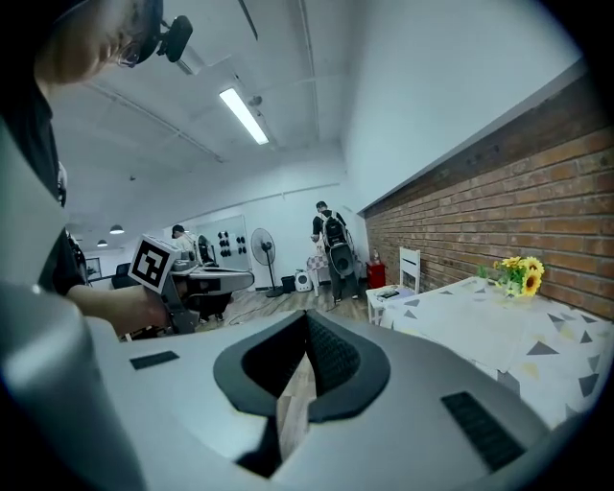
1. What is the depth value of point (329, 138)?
It's roughly 2768 millimetres from the lens.
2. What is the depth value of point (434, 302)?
It's roughly 481 millimetres from the lens.
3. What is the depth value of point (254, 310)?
It's roughly 2337 millimetres from the lens.
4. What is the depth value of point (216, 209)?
It's roughly 3239 millimetres from the lens.
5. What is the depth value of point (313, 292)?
It's roughly 2826 millimetres from the lens.
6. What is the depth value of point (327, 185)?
It's roughly 2923 millimetres from the lens.
